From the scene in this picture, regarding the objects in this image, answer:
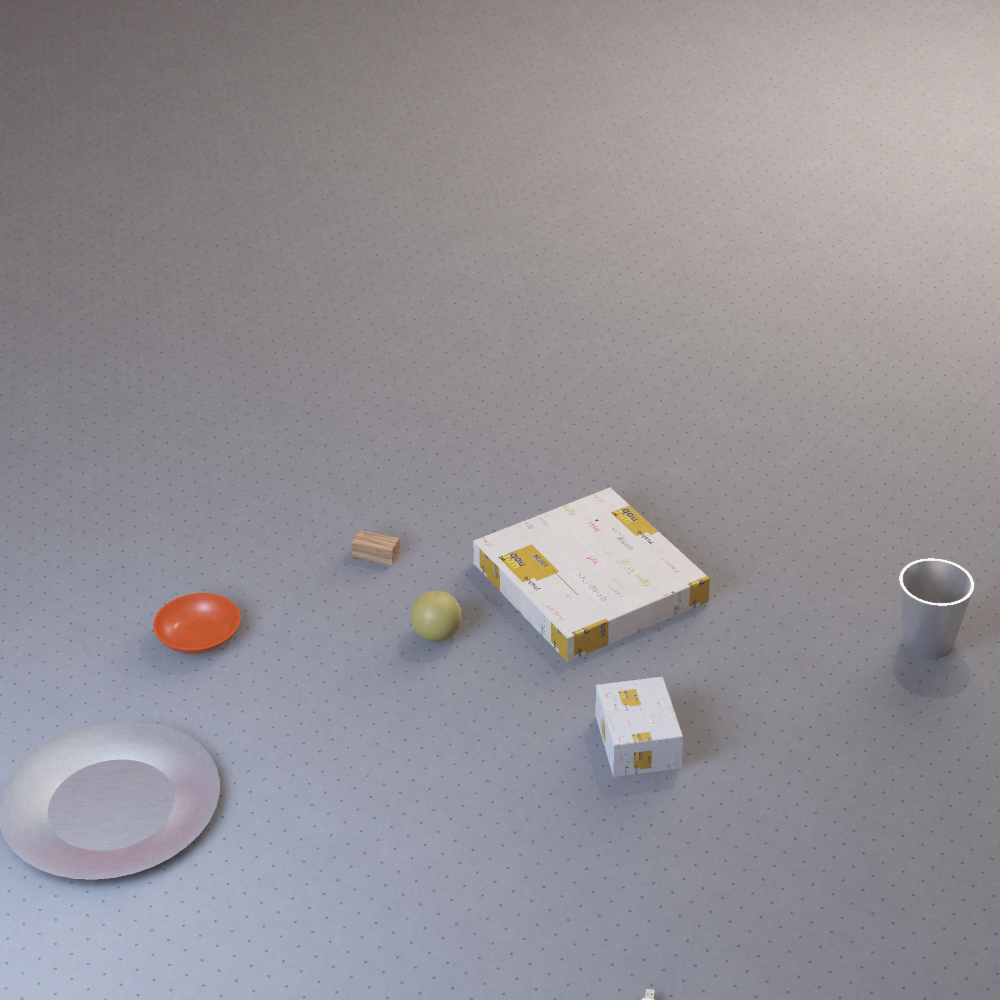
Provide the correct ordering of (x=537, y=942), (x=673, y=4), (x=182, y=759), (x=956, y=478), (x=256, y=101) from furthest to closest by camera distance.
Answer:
(x=673, y=4) > (x=256, y=101) > (x=956, y=478) > (x=182, y=759) > (x=537, y=942)

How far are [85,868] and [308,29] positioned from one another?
201.2 cm

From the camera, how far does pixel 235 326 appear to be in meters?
2.844

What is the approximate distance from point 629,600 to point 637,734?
229 mm

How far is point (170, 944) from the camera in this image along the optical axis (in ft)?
6.433

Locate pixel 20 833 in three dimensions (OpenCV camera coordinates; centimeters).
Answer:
(-49.0, 34.1, 206.3)

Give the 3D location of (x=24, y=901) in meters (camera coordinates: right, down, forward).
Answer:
(-0.472, 0.399, 2.008)

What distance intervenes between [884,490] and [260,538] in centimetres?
77.4

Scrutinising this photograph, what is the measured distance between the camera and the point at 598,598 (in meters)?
2.304

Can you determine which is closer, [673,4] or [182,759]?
[182,759]

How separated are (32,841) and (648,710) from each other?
651mm

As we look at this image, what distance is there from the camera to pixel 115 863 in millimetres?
2030

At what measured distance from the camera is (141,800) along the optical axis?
6.920ft

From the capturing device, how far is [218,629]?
232.3 centimetres

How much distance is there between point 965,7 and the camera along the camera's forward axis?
3.650 metres

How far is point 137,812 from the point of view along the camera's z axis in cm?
209.6

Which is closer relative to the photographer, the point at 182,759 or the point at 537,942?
the point at 537,942
